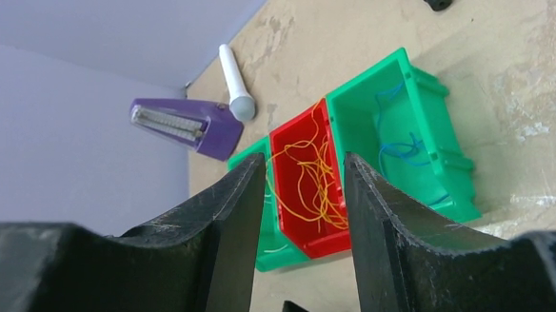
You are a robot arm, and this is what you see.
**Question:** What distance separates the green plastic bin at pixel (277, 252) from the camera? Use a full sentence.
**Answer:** The distance from the camera to the green plastic bin at pixel (277, 252) is 532 mm.

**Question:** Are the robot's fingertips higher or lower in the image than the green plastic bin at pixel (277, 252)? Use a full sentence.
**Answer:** The robot's fingertips are higher in the image.

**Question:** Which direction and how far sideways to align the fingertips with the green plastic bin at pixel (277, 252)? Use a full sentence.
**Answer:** Measured left/right from the fingertips, the green plastic bin at pixel (277, 252) sits 39 mm to the left.

